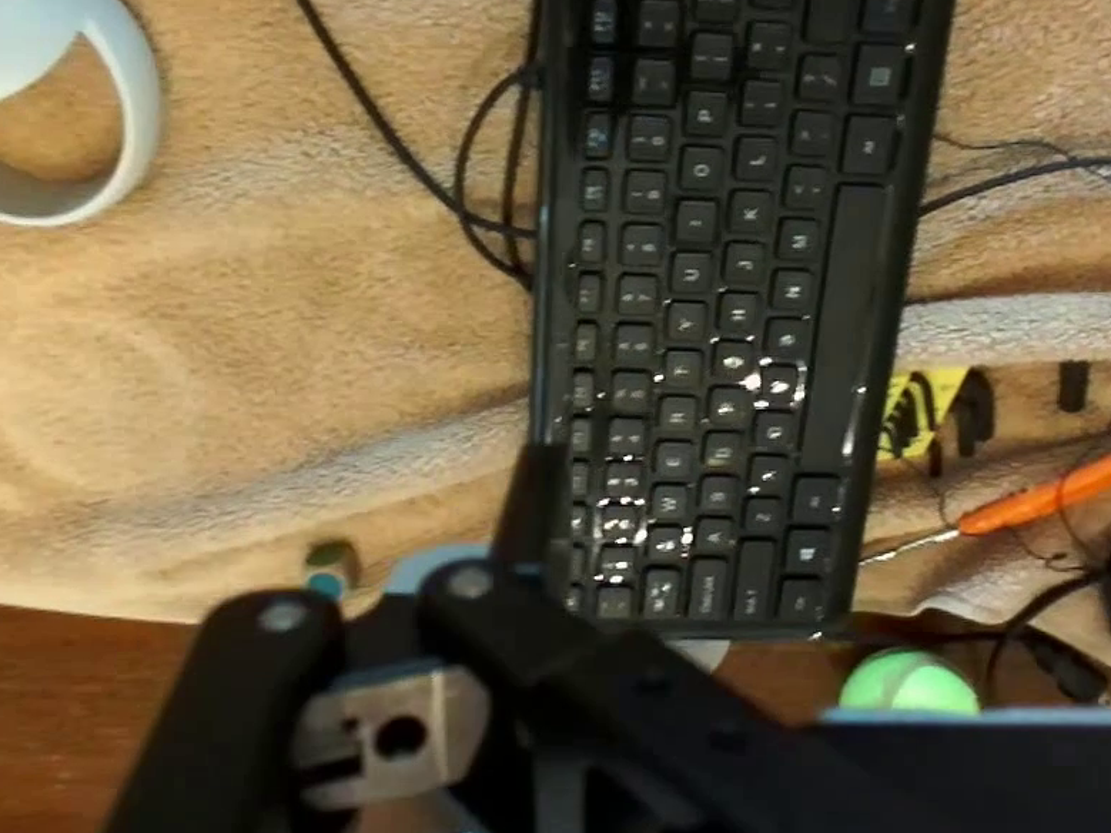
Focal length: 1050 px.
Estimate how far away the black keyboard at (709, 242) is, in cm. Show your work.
Real size ≈ 13.4 cm
Opposite edges: (541, 239), (910, 246)
Size in pixels = √((910 − 541)² + (246 − 239)²) = 369 px
Distance from the camera = focal length × real size ÷ size in pixels = 1050 × 13.4 ÷ 369 = 38.1 cm
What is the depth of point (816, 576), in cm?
43.4
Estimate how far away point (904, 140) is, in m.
0.368
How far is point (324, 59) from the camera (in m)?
0.382
